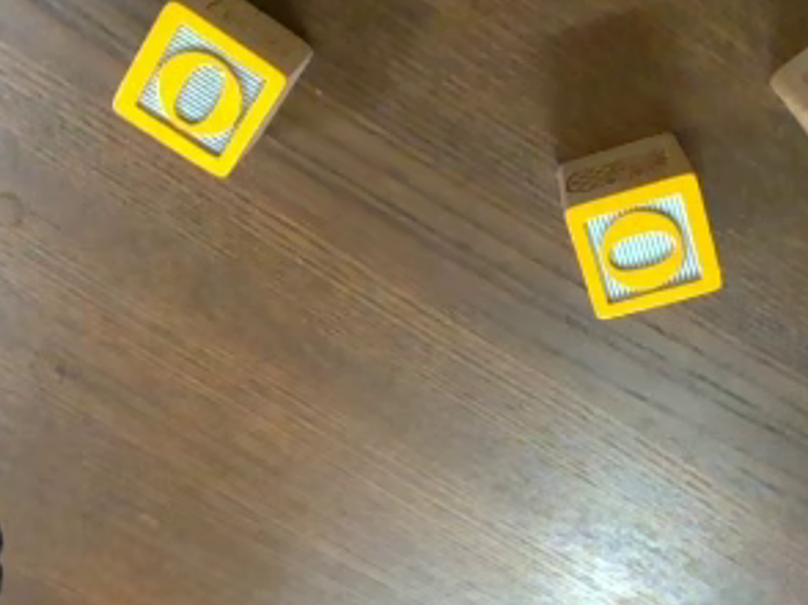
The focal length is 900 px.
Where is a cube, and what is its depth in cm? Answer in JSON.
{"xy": [633, 196], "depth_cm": 19.9}
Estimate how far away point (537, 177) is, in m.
0.23
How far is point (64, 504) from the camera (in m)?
0.29
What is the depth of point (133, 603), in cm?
30.3
